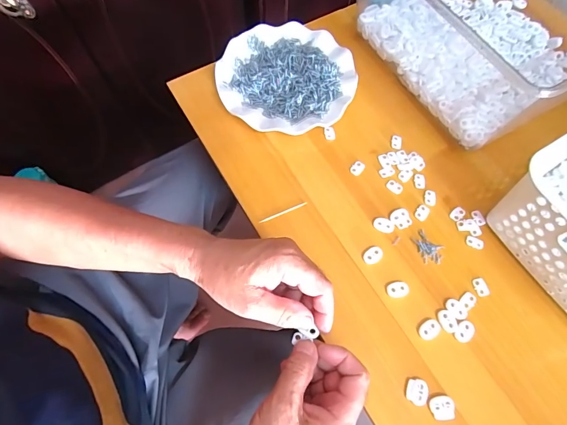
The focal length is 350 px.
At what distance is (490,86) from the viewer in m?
0.465

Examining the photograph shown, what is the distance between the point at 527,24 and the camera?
1.717ft

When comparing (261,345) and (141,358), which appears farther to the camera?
(261,345)

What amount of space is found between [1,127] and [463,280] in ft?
2.470

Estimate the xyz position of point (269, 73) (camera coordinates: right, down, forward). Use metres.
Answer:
(-0.019, -0.187, 0.470)

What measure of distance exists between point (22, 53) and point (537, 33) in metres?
0.805

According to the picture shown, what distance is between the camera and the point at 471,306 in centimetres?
37.0

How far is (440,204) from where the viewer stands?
1.374 ft

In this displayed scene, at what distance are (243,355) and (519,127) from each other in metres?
0.464

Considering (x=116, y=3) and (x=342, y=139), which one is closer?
(x=342, y=139)

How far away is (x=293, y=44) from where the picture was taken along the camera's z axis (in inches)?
19.75

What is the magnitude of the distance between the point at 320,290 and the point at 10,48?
62.9 cm

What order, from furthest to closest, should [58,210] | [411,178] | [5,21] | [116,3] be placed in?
[116,3] > [5,21] > [411,178] > [58,210]

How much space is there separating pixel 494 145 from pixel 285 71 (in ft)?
0.956

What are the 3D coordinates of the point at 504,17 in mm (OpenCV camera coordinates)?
(335, -296, 532)

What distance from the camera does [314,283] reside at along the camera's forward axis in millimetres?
299

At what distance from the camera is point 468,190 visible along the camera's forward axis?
1.410ft

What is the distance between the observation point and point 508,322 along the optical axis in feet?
1.215

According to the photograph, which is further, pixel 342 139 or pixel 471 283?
pixel 342 139

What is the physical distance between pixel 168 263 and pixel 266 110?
0.246m

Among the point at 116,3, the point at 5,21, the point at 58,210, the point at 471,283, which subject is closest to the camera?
the point at 58,210

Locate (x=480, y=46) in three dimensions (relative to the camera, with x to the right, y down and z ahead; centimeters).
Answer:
(18.7, -15.8, 33.3)

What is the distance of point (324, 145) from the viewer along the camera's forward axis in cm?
45.6
